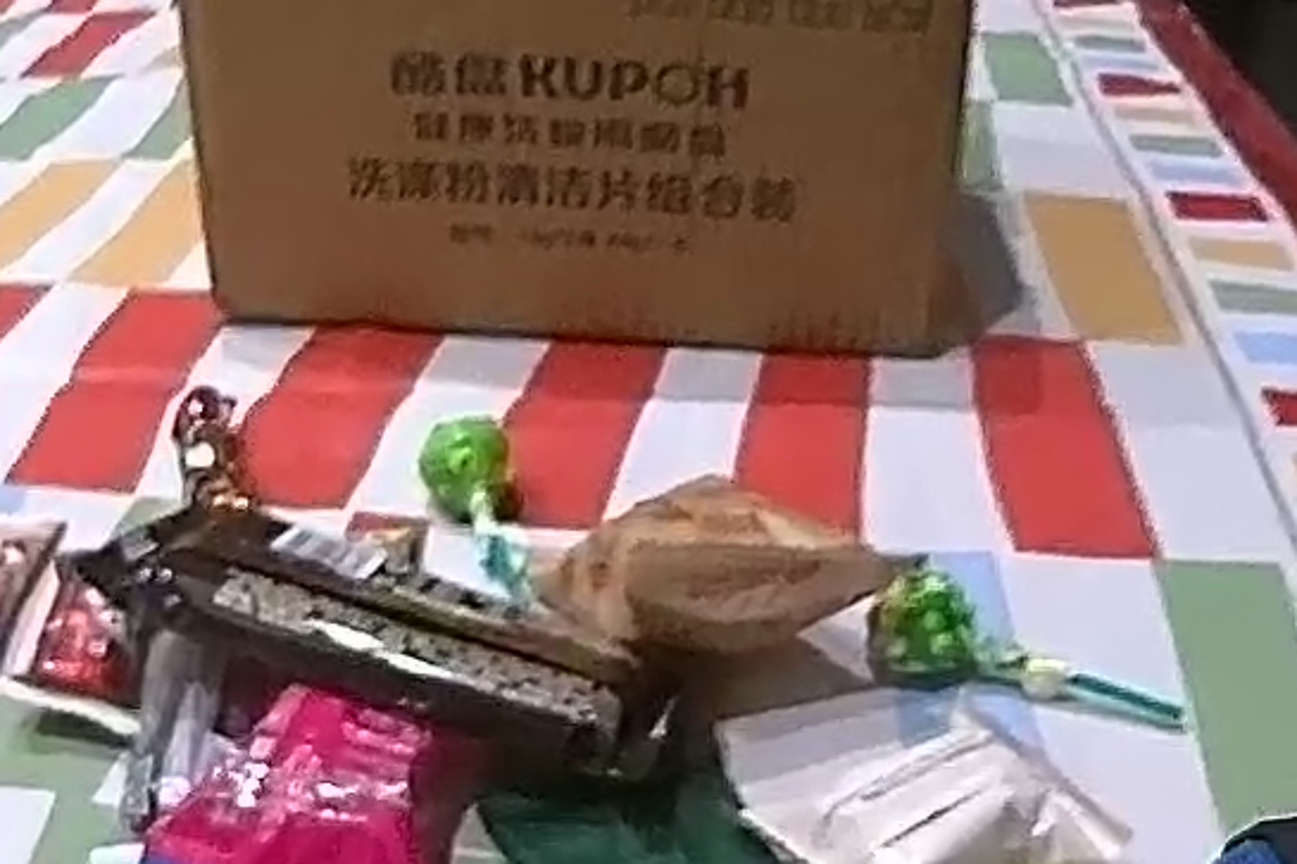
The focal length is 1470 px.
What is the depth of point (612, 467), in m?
0.41
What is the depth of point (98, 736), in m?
0.32
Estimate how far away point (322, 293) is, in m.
0.47
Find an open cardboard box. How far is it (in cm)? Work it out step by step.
Location: (579, 89)
Opposite edges: (182, 55), (965, 75)
Size in the image = √((965 − 182)² + (75 − 55)²) = 783 px
Physical size ≈ 23.0 cm
Depth = focal length × physical size ÷ size in the image = 1470 × 23.0 ÷ 783 = 43.2 cm
